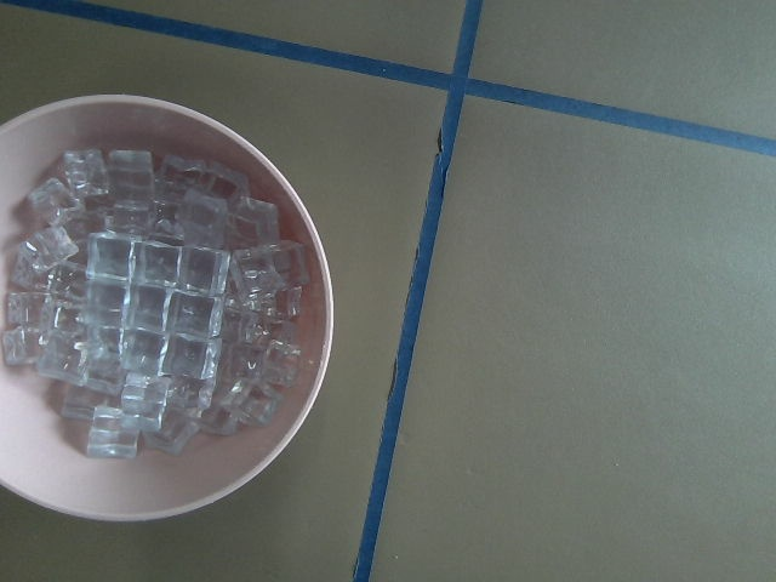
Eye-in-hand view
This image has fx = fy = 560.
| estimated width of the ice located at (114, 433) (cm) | 2.5 |
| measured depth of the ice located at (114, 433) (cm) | 31.1 |
